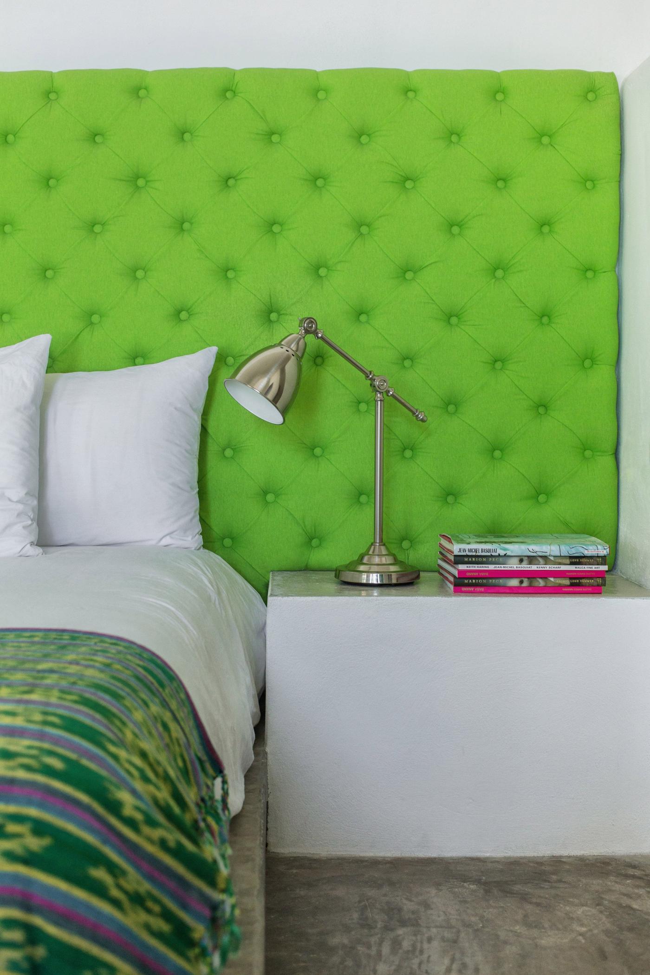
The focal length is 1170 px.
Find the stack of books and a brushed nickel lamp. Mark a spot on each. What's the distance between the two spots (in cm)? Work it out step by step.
Stack of books: at (523, 563), depth ≈ 202.8 cm
Brushed nickel lamp: at (271, 406), depth ≈ 211.1 cm
Offset across the image ≈ 52.0 cm
Depth offset = 211.1 - 202.8 = 8.3 cm
Straight-line distance = √(offset across the image² + depth offset²) = √(52.0² + 8.3²) = 52.7 cm
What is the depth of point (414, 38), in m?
2.290
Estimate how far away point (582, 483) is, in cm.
225.8
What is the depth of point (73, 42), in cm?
231.4
